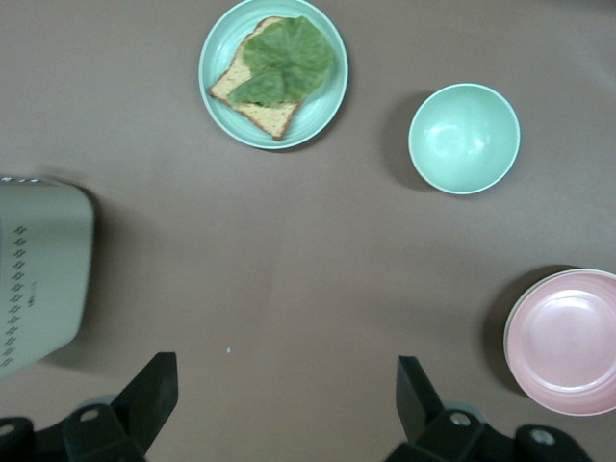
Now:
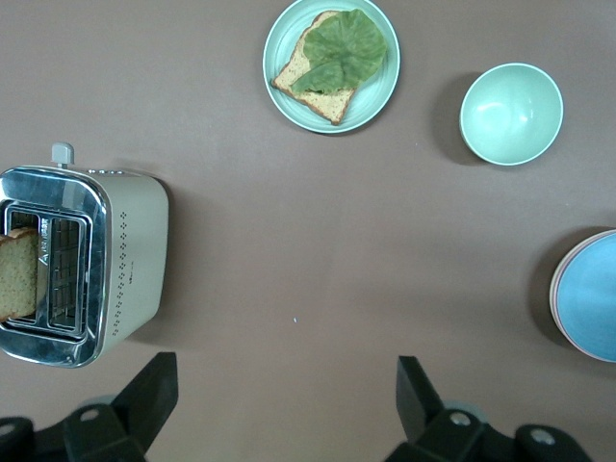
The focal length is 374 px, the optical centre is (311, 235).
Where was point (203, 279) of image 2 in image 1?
[130, 300]
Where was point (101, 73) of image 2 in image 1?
[27, 71]
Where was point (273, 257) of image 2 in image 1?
[207, 280]
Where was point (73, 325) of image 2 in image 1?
out of view
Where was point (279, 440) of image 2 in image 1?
out of view
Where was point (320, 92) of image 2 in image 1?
[260, 104]
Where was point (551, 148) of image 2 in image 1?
[509, 177]
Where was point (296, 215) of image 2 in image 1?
[233, 235]
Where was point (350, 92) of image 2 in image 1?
[293, 106]
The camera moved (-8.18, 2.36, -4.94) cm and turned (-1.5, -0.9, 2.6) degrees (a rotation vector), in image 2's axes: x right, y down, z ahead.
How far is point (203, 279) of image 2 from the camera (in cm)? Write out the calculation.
Same point in image 1: (130, 300)
Lens distortion: small
Corrected for the turn = (130, 300) rotated by (1.5, 0.9, -2.6) degrees = (141, 297)
Disparity in x = 141 − 203 = -62 px
Pixels from centre = 141 − 311 = -170 px
Depth = (focal length × move right − pixels from centre × move ahead) / disparity = (374 × (-8.18) − (-170) × (-4.94)) / (-62) = (-3059.32 − 839.8) / (-62) = -3899.12 / (-62) = 62.9 cm
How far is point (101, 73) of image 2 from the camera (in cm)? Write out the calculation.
Same point in image 1: (27, 71)
Lens distortion: small
Corrected for the turn = (27, 71) rotated by (1.5, 0.9, -2.6) degrees = (26, 74)
Disparity in x = 26 − 101 = -75 px
Pixels from centre = 26 − 311 = -285 px
Depth = (focal length × move right − pixels from centre × move ahead) / disparity = (374 × (-8.18) − (-285) × (-4.94)) / (-75) = (-3059.32 − 1407.9) / (-75) = -4467.22 / (-75) = 59.6 cm
